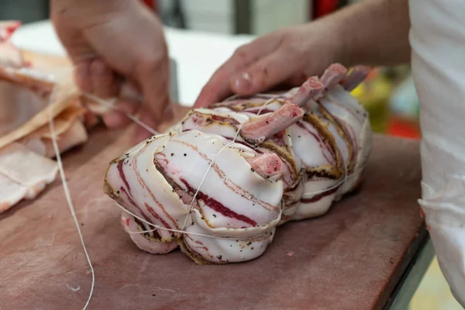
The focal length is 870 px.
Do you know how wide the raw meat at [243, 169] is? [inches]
approximately 4.7 in
